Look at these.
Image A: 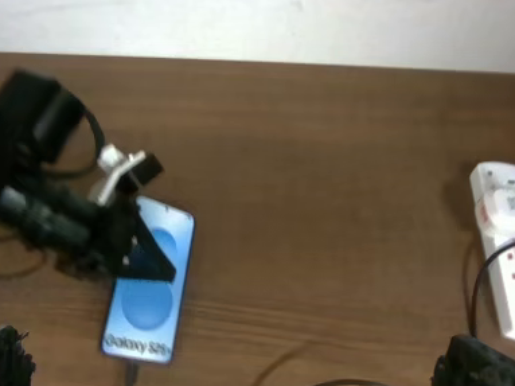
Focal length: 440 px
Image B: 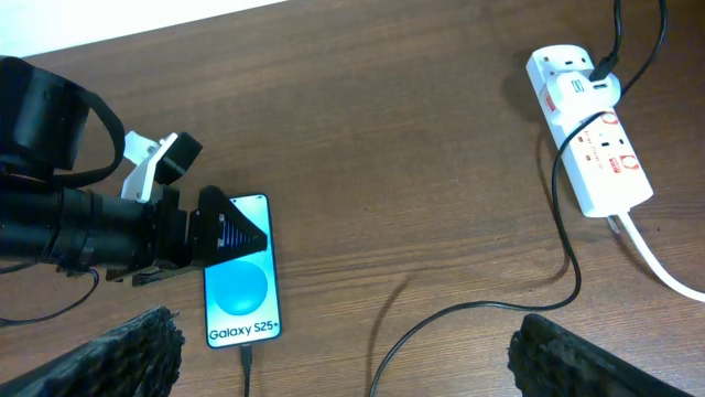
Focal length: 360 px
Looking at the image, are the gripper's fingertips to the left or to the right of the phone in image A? right
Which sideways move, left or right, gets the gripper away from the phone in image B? right
